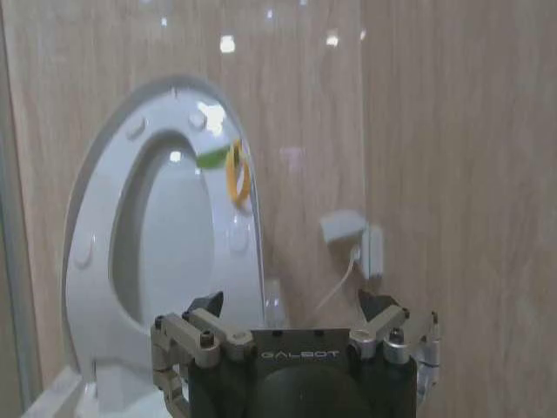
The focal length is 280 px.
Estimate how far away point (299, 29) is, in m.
0.817
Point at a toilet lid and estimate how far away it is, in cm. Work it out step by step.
Position in the image: (159, 239)
Opposite edges: (66, 233), (257, 219)
Span in pixels = √((257 - 66)² + (233 - 219)²) = 192 px
Actual span ≈ 36.2 cm
Distance from the camera = focal length · actual span / span in pixels = 280 · 36.2 / 192 = 52.8 cm
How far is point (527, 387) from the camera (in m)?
0.295
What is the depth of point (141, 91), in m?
0.587
